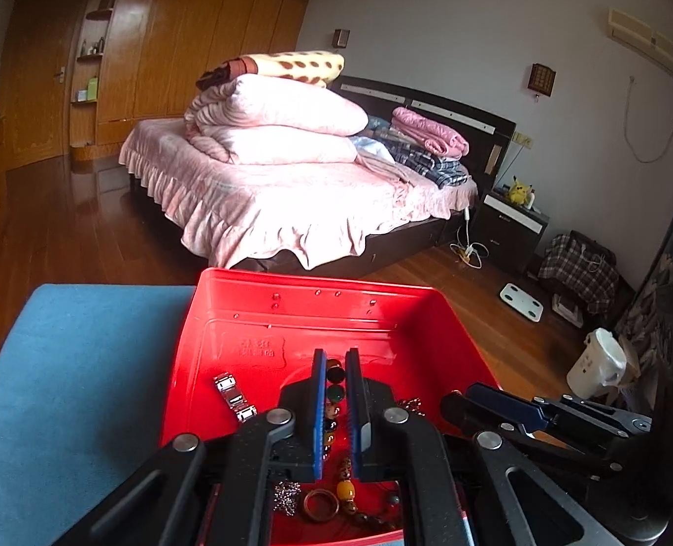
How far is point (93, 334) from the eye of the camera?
0.23 meters

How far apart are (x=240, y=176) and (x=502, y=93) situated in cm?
219.9

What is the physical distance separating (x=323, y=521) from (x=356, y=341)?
0.20 m

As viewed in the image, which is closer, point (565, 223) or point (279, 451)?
point (279, 451)

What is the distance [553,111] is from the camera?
1.61 meters

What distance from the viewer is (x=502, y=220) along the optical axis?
1817 millimetres

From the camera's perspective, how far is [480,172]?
6.945 feet

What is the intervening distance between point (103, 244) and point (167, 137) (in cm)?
63.6

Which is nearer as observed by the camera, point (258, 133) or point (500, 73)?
point (258, 133)

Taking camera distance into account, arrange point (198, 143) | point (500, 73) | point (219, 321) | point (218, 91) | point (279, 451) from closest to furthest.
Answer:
point (279, 451)
point (219, 321)
point (218, 91)
point (198, 143)
point (500, 73)

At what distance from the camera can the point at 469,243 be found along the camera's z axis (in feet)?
6.62

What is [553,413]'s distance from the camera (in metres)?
0.13

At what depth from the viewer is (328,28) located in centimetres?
263.1

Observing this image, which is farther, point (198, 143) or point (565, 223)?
point (565, 223)

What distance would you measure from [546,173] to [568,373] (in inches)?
59.24

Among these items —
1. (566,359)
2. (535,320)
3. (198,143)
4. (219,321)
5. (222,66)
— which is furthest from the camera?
(535,320)

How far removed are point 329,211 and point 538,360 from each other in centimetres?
119.9

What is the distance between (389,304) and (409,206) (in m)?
1.15

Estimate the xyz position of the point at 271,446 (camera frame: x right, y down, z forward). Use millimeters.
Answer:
(-16, 44, 66)

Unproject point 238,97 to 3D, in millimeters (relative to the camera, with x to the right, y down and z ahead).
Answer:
(-301, -546, 788)

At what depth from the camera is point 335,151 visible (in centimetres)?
120.9

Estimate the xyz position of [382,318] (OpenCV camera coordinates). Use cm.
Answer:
(5.1, 5.0, 33.5)

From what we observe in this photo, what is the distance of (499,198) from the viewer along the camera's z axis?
5.902 ft
